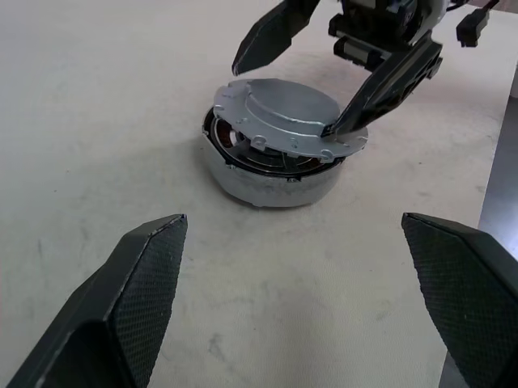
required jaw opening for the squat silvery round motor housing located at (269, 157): 7.6cm
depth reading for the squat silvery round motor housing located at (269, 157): 15.7cm
